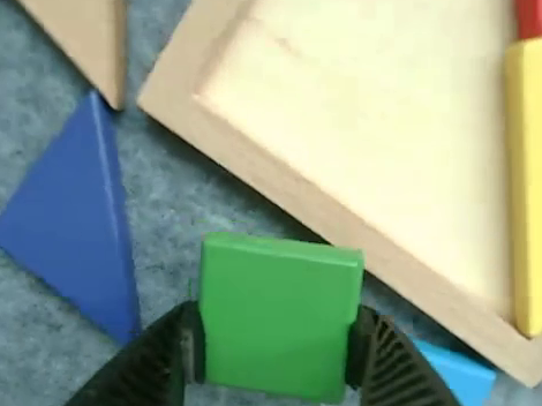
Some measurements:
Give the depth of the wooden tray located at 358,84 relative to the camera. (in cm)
Around 12.1 cm.
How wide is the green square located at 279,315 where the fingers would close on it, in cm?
Maybe 3.4 cm.
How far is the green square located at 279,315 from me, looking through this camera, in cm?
Maybe 11.5 cm.
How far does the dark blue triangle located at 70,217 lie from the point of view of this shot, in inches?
5.0 in, roughly.
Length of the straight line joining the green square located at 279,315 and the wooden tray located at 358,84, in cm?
Somewhere around 5.6 cm.
